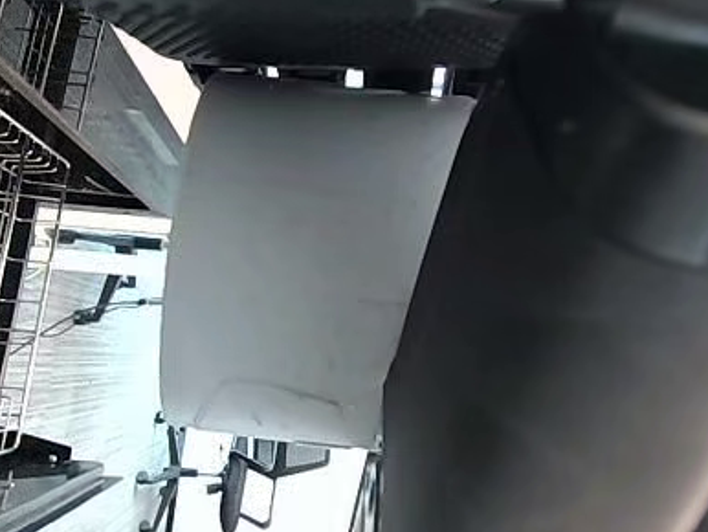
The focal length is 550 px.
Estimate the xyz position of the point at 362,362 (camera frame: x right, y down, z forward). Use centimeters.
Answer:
(0.1, 1.4, 8.0)

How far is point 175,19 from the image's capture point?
0.204 feet

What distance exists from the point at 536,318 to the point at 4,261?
0.700 meters

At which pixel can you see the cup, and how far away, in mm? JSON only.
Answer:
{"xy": [294, 257], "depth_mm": 82}

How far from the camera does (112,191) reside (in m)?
0.669

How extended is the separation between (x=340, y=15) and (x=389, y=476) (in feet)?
0.187

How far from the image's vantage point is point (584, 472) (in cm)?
5.5

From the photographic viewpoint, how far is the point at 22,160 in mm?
577

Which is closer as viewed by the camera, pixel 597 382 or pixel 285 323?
pixel 597 382

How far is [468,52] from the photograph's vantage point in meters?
0.068

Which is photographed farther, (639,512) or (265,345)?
(265,345)

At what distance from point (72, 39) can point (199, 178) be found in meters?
0.280

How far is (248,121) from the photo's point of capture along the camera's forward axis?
0.085m

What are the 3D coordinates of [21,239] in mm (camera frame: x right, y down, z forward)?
(-396, -32, 645)

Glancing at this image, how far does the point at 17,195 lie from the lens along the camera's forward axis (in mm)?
608

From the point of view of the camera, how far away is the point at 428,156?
8.1 cm

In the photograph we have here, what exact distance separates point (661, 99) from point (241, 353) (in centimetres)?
6.5
